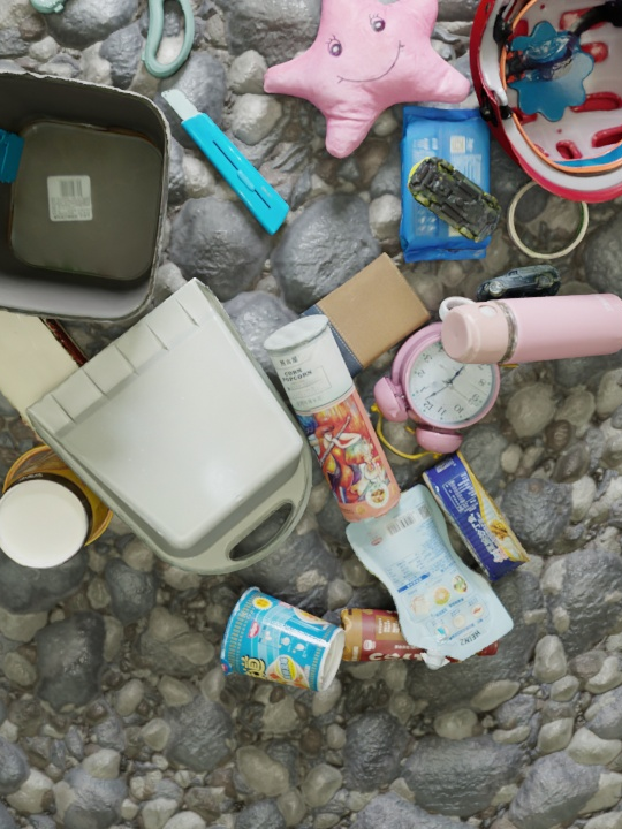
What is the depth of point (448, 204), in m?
1.032
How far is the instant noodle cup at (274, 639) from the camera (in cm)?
112.8
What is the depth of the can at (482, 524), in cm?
114.8
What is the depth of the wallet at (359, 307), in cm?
111.8
